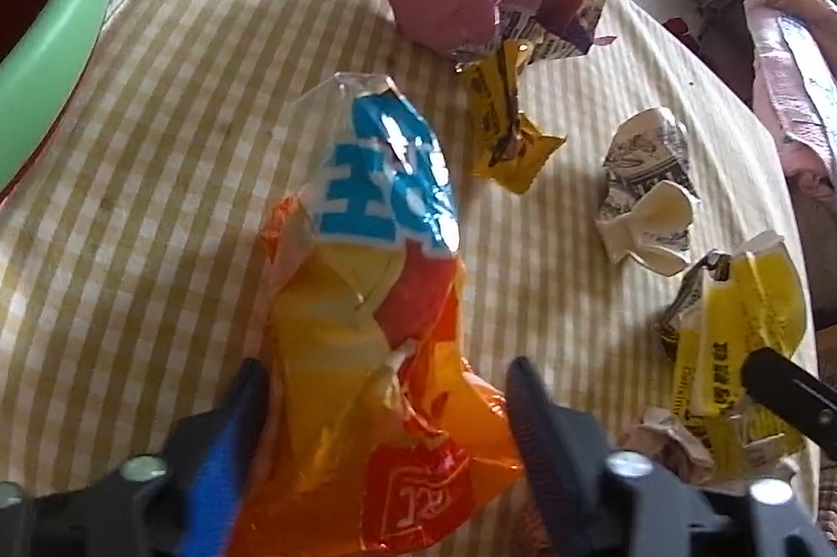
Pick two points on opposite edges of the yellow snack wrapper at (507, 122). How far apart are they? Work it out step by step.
True size ≈ 5.6 cm
Opposite edges: (484, 57), (530, 188)
Apparent size = √((530 − 484)² + (188 − 57)²) = 139 px
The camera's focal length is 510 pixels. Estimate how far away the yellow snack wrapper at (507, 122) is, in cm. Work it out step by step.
Distance from the camera = focal length × true size / apparent size = 510 × 5.6 / 139 = 20.5 cm
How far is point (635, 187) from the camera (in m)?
0.229
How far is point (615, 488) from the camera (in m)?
0.070
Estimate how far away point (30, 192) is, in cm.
12.6
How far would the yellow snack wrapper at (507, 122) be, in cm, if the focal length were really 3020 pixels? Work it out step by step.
Distance from the camera = focal length × true size / apparent size = 3020 × 5.6 / 139 = 121.7 cm
